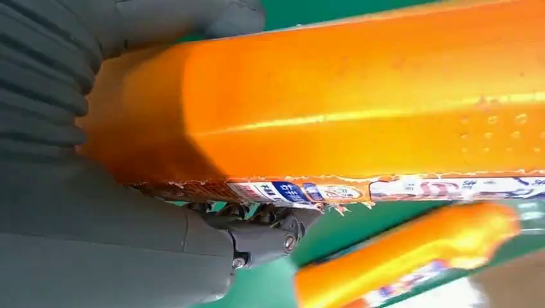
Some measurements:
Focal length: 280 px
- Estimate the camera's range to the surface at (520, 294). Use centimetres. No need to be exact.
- The depth is 53cm.
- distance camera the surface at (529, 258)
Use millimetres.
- Its depth is about 542mm.
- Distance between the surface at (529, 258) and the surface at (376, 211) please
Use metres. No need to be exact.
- Around 0.48m, point to point.
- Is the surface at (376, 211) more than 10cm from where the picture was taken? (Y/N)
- Y
